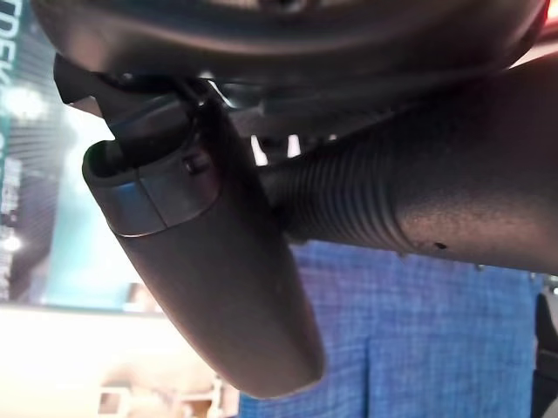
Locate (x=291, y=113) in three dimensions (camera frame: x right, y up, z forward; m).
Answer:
(0.004, 0.027, 0.068)

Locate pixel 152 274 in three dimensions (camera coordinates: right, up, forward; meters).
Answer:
(-0.033, -0.015, 0.069)

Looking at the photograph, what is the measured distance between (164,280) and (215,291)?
1.4 centimetres

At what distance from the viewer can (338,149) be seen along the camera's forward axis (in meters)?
0.070

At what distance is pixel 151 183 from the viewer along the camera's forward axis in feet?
0.179

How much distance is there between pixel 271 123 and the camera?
0.074 meters

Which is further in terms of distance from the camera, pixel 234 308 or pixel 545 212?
pixel 234 308

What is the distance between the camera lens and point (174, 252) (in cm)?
6.1

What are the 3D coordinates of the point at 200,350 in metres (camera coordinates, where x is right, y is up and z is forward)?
(-0.024, -0.042, 0.082)

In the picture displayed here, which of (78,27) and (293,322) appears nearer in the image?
(78,27)

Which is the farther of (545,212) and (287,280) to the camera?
(287,280)

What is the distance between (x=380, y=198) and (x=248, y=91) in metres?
0.038

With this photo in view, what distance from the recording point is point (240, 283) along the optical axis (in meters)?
0.064

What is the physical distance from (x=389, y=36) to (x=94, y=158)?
0.065 meters

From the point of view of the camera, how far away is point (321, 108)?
6.4 centimetres

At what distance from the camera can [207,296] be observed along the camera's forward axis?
0.066 metres

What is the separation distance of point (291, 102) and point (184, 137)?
0.086 feet

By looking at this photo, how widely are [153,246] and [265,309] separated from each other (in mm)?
32

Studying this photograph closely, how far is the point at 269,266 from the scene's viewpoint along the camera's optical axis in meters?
0.068

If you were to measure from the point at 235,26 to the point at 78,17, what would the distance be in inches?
1.00

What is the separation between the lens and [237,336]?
7.2cm
